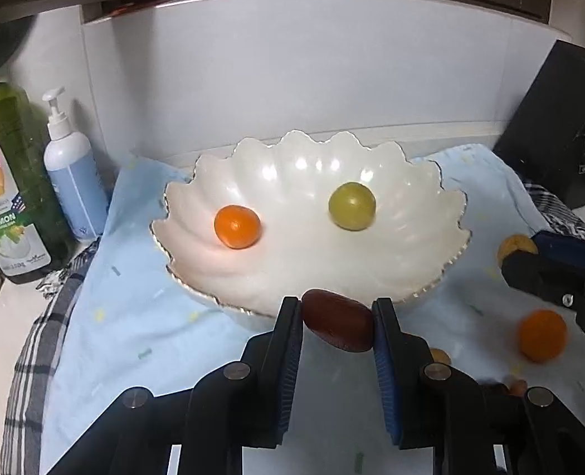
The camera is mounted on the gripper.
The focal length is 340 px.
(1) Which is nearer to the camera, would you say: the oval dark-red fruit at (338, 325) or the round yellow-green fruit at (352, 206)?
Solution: That's the oval dark-red fruit.
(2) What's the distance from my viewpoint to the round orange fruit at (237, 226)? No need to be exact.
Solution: Estimated at 32 centimetres.
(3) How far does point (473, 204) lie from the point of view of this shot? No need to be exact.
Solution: It's about 38 centimetres away.
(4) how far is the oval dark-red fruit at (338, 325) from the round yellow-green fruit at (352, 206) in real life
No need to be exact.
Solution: Best guess: 23 centimetres.
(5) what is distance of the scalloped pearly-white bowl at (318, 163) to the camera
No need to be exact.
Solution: Around 41 centimetres.
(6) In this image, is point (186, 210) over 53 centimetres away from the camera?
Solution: No
